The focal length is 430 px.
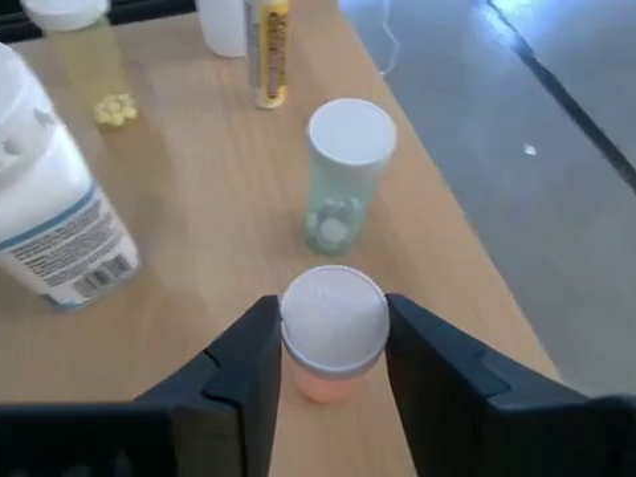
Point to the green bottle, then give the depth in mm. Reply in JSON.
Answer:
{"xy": [343, 168], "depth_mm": 127}

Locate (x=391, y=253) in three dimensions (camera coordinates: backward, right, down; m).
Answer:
(-0.184, 0.031, 0.006)

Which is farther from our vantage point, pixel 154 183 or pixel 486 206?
pixel 486 206

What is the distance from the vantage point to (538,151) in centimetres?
158.8

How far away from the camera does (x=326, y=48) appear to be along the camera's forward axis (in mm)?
238

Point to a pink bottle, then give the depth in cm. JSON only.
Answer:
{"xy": [330, 330], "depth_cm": 9.9}

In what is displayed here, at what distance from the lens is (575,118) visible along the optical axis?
66.37 inches

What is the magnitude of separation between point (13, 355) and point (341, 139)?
0.138 metres

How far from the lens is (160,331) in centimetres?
16.0

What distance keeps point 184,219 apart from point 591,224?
5.209 ft

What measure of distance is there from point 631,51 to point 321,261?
7.714 feet

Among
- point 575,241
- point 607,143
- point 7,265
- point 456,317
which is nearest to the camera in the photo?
point 7,265

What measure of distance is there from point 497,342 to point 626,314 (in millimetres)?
1425

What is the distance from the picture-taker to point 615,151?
1618 millimetres

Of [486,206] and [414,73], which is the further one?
[414,73]

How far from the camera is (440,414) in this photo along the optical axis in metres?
0.073

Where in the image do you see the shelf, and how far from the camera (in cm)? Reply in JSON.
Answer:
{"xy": [182, 252], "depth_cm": 17.7}

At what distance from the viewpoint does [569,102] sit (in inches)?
68.02

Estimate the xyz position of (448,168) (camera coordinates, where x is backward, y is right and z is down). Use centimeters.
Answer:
(-151.7, 45.0, -24.2)

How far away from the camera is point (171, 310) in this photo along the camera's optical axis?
0.165 m
